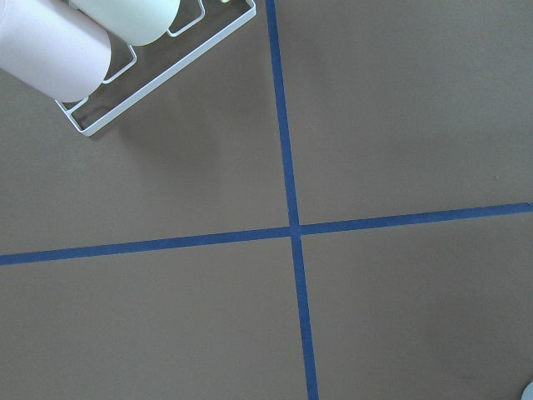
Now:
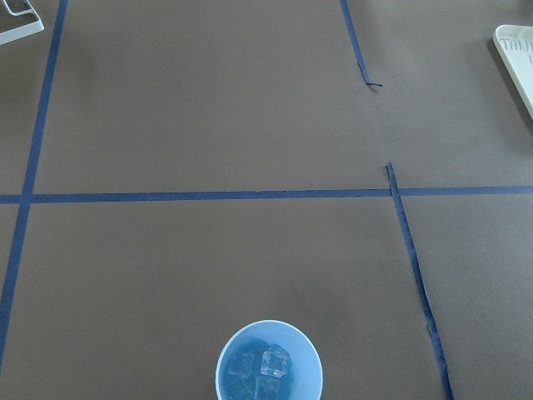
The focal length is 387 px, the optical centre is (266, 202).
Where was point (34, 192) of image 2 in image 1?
[301, 222]
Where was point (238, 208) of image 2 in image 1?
[511, 225]
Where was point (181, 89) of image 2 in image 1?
[425, 75]
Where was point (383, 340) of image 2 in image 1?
out of view
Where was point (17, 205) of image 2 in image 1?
[289, 238]
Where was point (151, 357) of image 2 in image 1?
[446, 386]
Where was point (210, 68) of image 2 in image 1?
[454, 40]
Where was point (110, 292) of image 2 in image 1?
[396, 325]
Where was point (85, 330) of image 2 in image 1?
[381, 362]
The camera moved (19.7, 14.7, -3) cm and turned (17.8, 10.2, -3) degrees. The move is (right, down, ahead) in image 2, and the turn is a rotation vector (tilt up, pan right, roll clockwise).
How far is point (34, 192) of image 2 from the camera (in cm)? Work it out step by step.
Match in image 1: (301, 222)
Lens distortion: small
Without the rotation = (301, 222) rotated by (-17.8, -10.2, 3) degrees = (227, 349)
Parallax in x = 227 − 34 = 193 px
Pixels from centre = 227 − 266 = -39 px
Depth = (focal length × move right − pixels from centre × move ahead) / parallax = (387 × 19.7 − (-39) × (-3)) / 193 = (7623.9 − 117) / 193 = 7506.9 / 193 = 38.9 cm
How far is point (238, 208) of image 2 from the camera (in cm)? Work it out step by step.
Match in image 1: (511, 225)
Lens distortion: small
Without the rotation = (511, 225) rotated by (-17.8, -10.2, 3) degrees = (432, 355)
Parallax in x = 432 − 238 = 194 px
Pixels from centre = 432 − 266 = 166 px
Depth = (focal length × move right − pixels from centre × move ahead) / parallax = (387 × 19.7 − 166 × (-3)) / 194 = (7623.9 − (-498)) / 194 = 8121.9 / 194 = 41.9 cm
